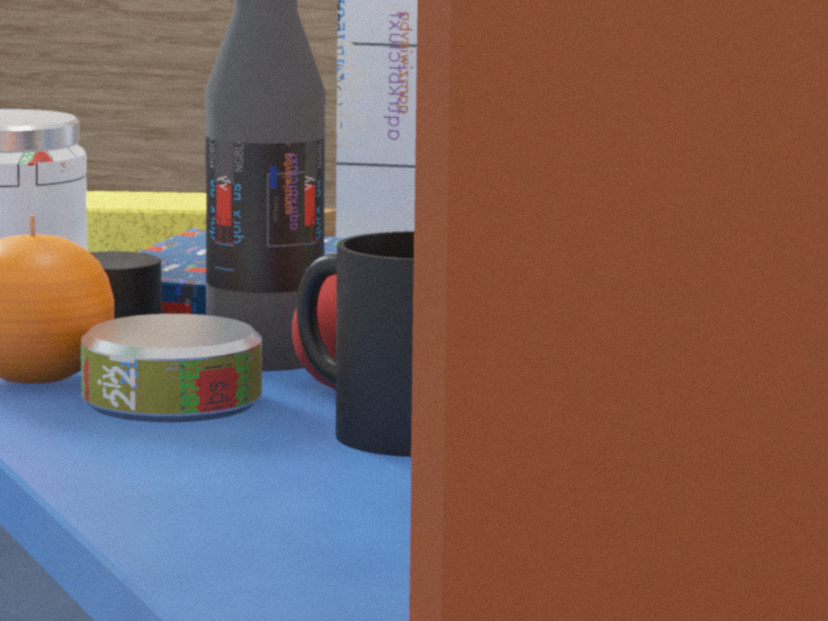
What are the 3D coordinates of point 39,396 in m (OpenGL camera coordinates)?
(-0.179, -0.041, -1.198)

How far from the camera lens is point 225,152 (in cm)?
124.0

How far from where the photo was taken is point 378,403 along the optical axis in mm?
1096

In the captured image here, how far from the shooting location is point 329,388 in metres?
1.22

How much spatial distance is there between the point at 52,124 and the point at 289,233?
21.8cm

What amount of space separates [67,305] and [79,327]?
0.01m

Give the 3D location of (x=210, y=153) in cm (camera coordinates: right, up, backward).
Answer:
(-10.1, 7.8, -125.0)

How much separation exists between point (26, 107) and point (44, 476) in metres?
3.37

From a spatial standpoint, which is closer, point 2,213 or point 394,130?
point 2,213

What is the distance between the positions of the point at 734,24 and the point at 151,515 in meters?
0.44

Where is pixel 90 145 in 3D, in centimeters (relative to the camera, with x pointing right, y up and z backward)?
(-56.1, 28.7, -434.7)

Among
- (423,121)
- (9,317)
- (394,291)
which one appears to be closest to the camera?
(423,121)

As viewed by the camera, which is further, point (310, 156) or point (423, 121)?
point (310, 156)

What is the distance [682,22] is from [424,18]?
0.216 feet

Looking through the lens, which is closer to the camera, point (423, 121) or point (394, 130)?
point (423, 121)

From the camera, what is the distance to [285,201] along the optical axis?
1.24m

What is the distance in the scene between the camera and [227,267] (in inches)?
49.25

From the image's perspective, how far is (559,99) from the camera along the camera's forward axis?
61.9 cm

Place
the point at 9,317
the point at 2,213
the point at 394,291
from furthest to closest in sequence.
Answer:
the point at 2,213 > the point at 9,317 > the point at 394,291

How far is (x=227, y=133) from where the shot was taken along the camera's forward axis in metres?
1.24

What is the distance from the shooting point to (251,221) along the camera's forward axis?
124.1cm

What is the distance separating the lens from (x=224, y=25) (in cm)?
424.5

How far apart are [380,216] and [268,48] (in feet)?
0.93
